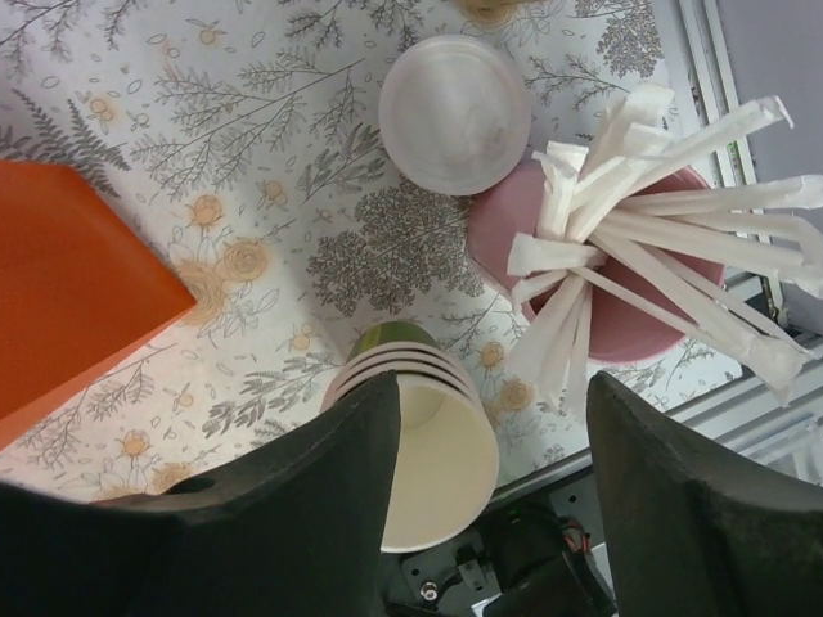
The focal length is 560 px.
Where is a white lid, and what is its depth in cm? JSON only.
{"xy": [454, 95], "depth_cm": 34.1}
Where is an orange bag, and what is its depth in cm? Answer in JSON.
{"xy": [63, 295], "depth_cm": 25.2}
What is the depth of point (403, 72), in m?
0.325
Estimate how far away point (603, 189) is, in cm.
21.2
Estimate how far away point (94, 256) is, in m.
0.293
